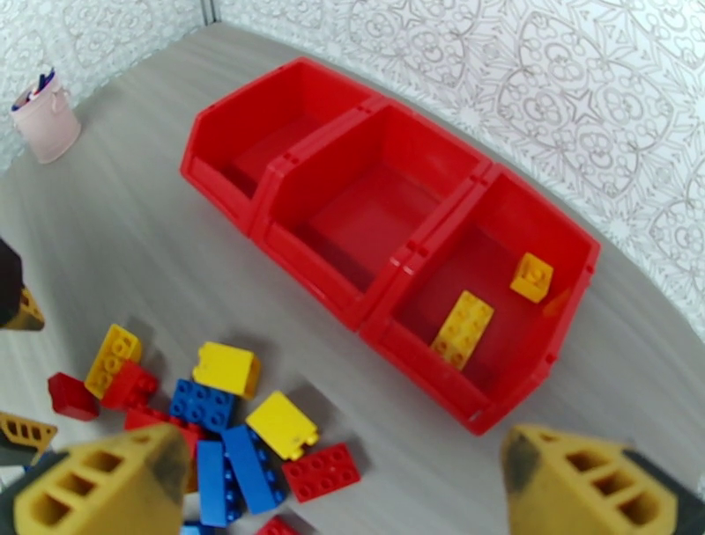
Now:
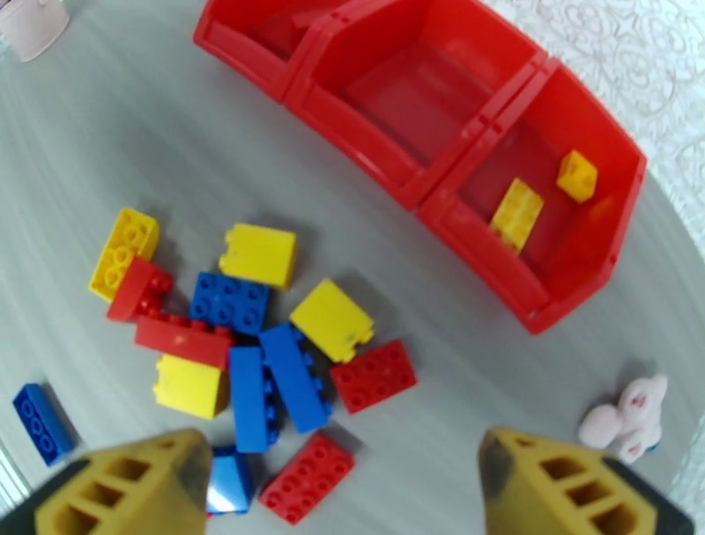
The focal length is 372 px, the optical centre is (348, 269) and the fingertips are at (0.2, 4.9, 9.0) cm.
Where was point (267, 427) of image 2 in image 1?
[226, 507]
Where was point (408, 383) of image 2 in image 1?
[351, 480]
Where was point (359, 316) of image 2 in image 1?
[304, 422]
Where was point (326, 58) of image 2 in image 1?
[280, 197]
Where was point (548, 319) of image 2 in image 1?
[489, 421]
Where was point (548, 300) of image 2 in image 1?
[487, 403]
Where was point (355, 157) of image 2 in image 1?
[307, 285]
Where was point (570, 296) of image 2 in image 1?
[508, 398]
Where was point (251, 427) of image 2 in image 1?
[213, 505]
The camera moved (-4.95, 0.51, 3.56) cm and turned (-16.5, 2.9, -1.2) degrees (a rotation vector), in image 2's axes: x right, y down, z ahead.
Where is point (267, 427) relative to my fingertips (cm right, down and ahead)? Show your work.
In image 1: (226, 507)
Lens distortion: too large to triangulate
Depth by eye ≈ 19.8 cm
Right of the camera ≈ -4.8 cm
Down from the camera ≈ 9.2 cm
From the fingertips = (right, down, depth) − fingertips = (-4.8, 9.2, 19.8) − (0.2, 4.9, 9.0) = (-5.0, 4.3, 10.8) cm
Would the fingertips close on that exact spot? no
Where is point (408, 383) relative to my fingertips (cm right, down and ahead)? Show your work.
In image 1: (351, 480)
Lens distortion: small
With the camera's turn undone = (351, 480) rotated by (16.5, -2.9, 1.2) degrees = (330, 355)
Shift in x = 330 − 408 = -78 px
Pixels from centre = 330 − 348 = -18 px
Depth = (focal length × move right − pixels from centre × move ahead) / shift = (372 × (-4.95) − (-18) × 3.56) / (-78) = (-1841.4 − (-64.08)) / (-78) = -1777.32 / (-78) = 22.8 cm
Right of the camera ≈ 3.8 cm
Down from the camera ≈ 7.3 cm
From the fingertips = (right, down, depth) − fingertips = (3.8, 7.3, 22.8) − (0.2, 4.9, 9.0) = (3.6, 2.4, 13.8) cm
Would the fingertips close on that exact spot? no
